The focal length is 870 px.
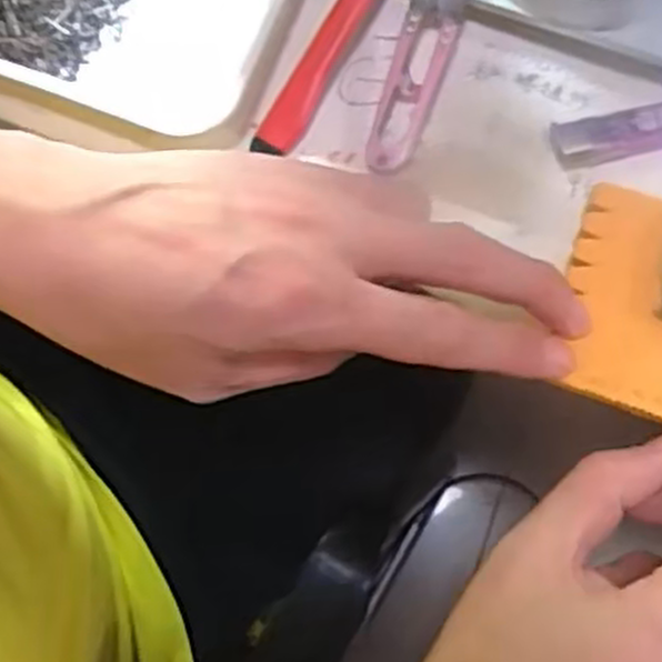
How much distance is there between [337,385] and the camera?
545 mm

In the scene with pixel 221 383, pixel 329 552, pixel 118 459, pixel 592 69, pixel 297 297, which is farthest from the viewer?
pixel 118 459

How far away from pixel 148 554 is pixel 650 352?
12.99 inches

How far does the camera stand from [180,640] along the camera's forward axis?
1.748ft

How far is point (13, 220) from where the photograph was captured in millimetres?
288

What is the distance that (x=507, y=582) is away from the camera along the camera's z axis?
30.0 centimetres

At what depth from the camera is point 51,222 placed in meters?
0.285

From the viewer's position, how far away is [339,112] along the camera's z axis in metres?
0.375

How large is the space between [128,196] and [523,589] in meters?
0.184

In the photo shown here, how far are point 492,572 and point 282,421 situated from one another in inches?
9.85

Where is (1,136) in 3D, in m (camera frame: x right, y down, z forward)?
(-0.115, -0.069, 0.311)

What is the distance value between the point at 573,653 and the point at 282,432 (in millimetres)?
284

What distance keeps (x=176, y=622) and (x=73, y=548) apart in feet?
0.388

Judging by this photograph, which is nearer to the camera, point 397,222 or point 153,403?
point 397,222

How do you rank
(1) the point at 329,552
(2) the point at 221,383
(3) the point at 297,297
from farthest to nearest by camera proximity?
(1) the point at 329,552 → (2) the point at 221,383 → (3) the point at 297,297

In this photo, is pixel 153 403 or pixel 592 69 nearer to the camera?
pixel 592 69

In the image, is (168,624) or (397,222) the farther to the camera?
(168,624)

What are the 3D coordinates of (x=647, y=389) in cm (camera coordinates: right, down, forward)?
(11.4, 2.1, 31.2)

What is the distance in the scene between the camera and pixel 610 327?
32.0 centimetres

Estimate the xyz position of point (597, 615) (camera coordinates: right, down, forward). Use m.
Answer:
(0.082, 0.087, 0.275)

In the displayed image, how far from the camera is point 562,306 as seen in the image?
1.008 ft

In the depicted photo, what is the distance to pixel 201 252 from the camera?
283 millimetres

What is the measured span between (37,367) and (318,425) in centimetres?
16.5
